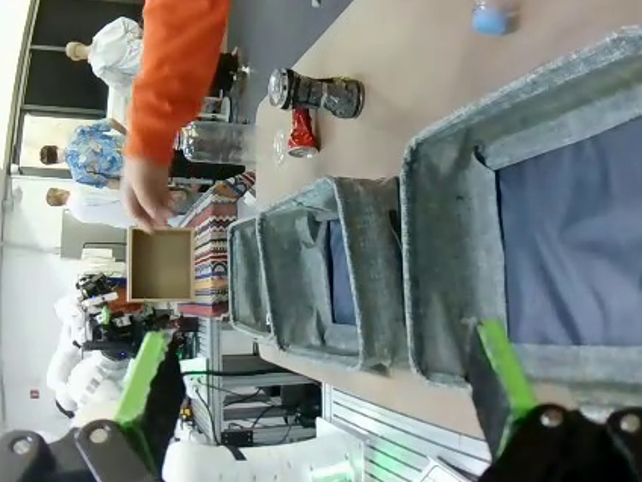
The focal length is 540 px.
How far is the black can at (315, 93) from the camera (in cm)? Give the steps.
True span ≈ 13.7 cm
Endpoints: (268, 86), (362, 101)
Apparent span = √((362 - 268)² + (101 - 86)²) = 95 px
Depth = focal length · true span / apparent span = 540 · 13.7 / 95 = 77.9 cm
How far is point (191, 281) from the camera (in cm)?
282.7
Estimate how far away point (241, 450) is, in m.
0.974
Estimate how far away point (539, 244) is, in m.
0.430
